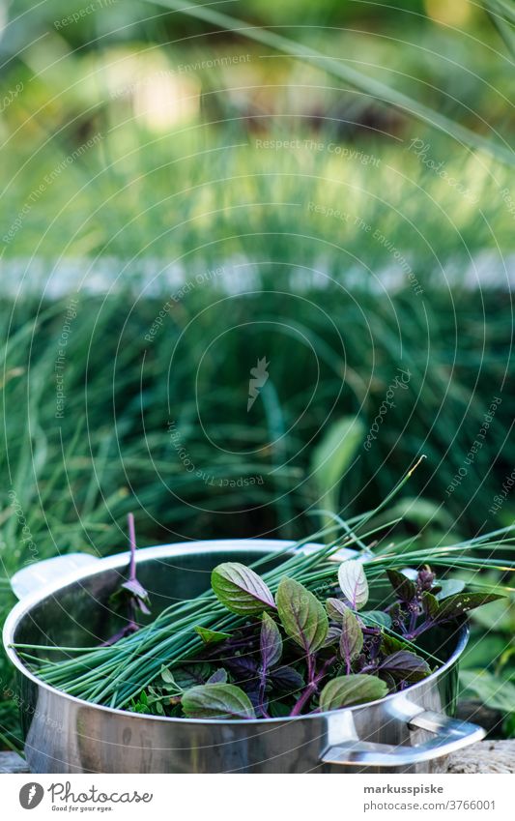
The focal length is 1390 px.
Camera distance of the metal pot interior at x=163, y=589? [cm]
86.2 cm
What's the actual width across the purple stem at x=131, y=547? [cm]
0.3 cm
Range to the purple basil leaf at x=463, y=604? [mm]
739 mm
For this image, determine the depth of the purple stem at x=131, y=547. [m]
0.830 m
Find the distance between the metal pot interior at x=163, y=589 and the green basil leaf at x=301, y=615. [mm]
180 mm
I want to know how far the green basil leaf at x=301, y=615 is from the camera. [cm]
70.0 cm
